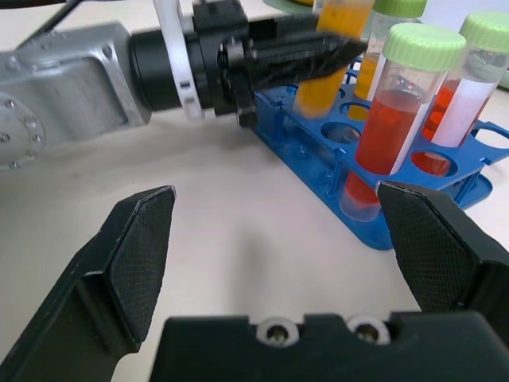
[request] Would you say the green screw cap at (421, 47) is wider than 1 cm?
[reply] yes
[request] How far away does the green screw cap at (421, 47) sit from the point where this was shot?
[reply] 13.6 cm
